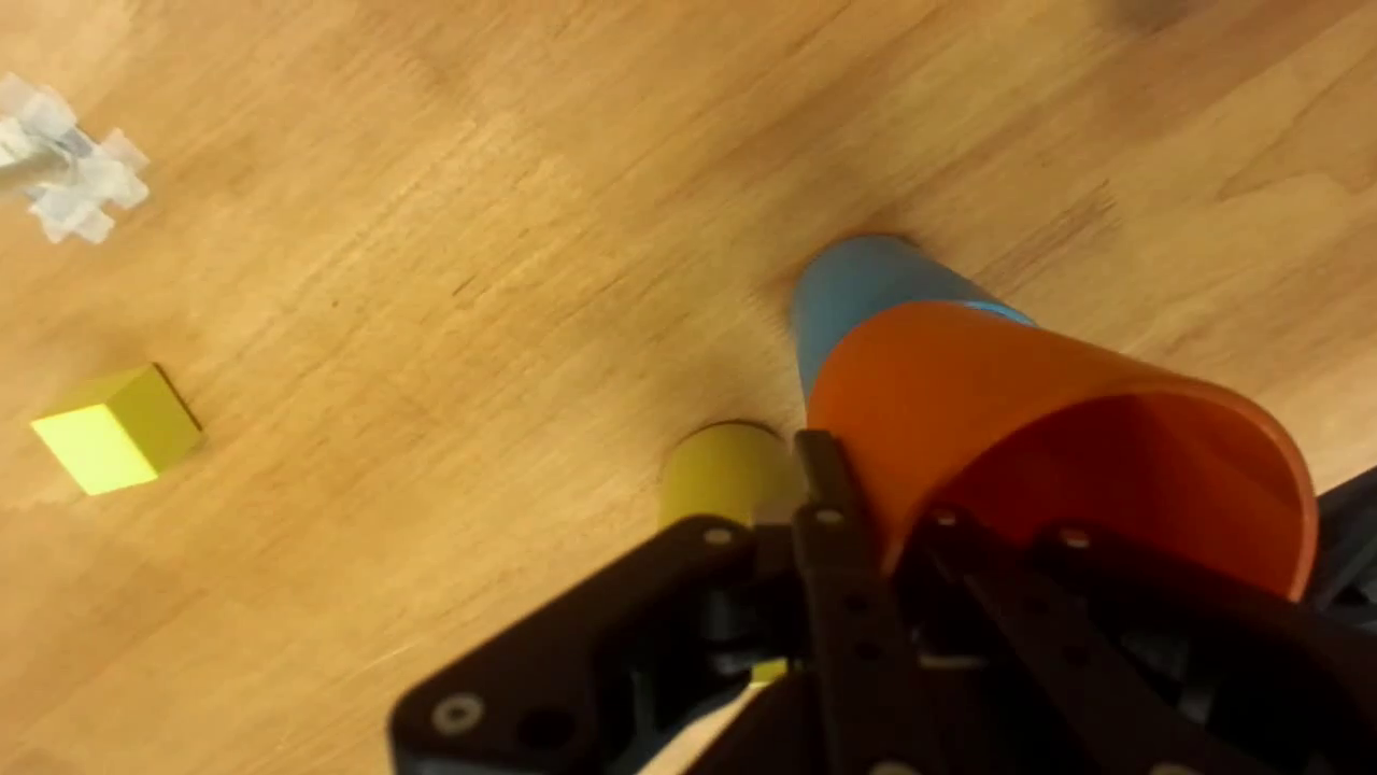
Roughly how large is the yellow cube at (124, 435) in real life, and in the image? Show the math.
Actual size ~ 4.3 cm
Endpoints: (85, 383), (155, 477)
Size in pixels = sqrt((155 - 85)**2 + (477 - 383)**2) = 117 px
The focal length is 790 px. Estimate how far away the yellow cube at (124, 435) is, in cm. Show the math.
Distance from the camera = focal length * actual size / size in pixels = 790 * 4.3 / 117 = 29.0 cm
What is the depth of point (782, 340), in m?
0.319
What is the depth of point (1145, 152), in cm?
29.2
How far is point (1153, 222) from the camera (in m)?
0.307
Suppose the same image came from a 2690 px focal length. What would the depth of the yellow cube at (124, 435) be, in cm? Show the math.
Distance from the camera = focal length * actual size / size in pixels = 2690 * 4.3 / 117 = 98.9 cm
